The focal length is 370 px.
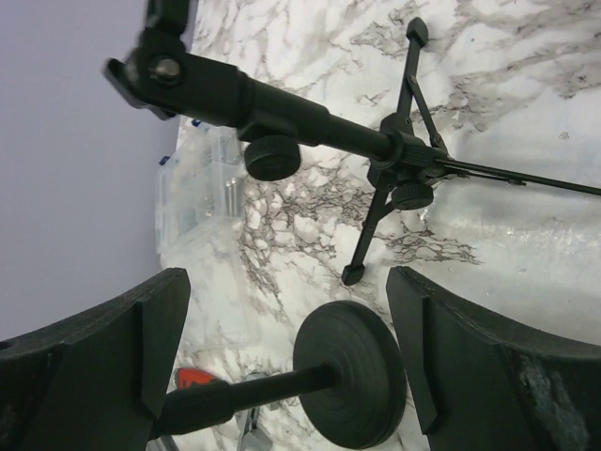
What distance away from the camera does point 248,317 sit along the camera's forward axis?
41.2 cm

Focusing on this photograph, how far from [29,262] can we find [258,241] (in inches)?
16.35

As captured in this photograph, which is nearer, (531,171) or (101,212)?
(531,171)

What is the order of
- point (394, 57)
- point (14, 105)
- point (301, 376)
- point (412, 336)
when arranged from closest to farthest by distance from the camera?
point (412, 336)
point (301, 376)
point (394, 57)
point (14, 105)

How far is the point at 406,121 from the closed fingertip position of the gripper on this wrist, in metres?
0.12

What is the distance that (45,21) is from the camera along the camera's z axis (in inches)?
21.21

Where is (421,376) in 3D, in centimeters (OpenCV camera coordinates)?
(3.5, 4.4, 10.9)

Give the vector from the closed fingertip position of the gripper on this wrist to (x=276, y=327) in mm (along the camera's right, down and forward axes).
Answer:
(-21, 81, 222)

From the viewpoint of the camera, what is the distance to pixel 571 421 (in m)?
0.05

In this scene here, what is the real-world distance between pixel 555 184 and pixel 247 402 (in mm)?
213

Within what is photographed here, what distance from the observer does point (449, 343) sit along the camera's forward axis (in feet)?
0.29

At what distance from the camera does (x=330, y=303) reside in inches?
11.78

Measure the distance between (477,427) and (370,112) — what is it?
26.0 cm

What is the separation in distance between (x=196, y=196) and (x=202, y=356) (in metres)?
0.21

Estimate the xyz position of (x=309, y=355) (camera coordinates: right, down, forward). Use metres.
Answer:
(0.005, 0.106, 0.305)

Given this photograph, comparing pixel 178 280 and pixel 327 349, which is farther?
pixel 327 349

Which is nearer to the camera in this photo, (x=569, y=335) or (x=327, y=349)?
(x=569, y=335)

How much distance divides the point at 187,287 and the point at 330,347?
168 mm

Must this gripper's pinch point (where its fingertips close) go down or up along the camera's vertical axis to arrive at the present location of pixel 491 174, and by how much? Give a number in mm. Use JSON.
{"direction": "up", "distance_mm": 49}

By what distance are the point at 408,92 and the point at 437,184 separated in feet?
0.21

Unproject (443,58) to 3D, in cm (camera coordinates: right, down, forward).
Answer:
(9.6, -11.5, 25.0)

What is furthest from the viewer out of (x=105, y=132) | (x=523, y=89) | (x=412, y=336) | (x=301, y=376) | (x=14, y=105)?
(x=105, y=132)

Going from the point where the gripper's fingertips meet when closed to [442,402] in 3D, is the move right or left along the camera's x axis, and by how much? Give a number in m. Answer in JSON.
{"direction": "right", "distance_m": 0.042}

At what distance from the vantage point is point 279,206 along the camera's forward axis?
384 mm

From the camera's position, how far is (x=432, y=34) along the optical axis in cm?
25.8

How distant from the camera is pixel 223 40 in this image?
20.59 inches

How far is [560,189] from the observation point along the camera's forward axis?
7.50 inches
